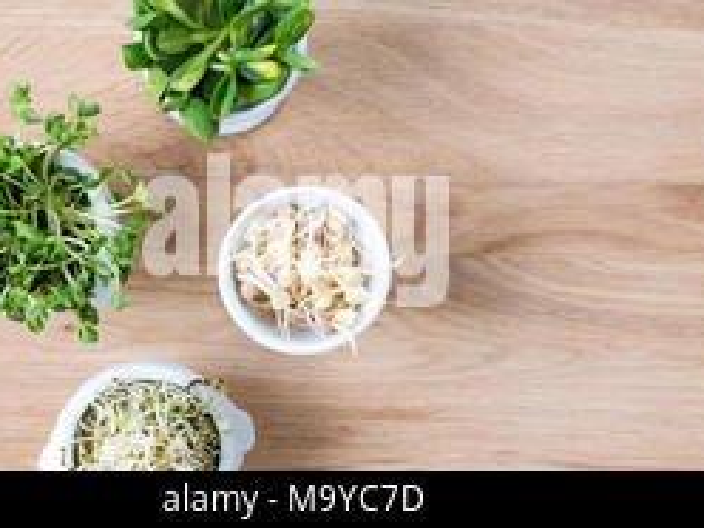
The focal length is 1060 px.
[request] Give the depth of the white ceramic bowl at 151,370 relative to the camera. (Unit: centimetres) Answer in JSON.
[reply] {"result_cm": 51.8}
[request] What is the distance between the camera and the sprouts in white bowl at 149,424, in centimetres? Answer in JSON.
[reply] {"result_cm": 50.2}
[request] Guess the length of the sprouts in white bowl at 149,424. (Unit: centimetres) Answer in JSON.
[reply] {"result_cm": 9.6}
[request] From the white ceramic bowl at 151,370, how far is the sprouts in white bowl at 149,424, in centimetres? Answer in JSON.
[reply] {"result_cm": 2.9}
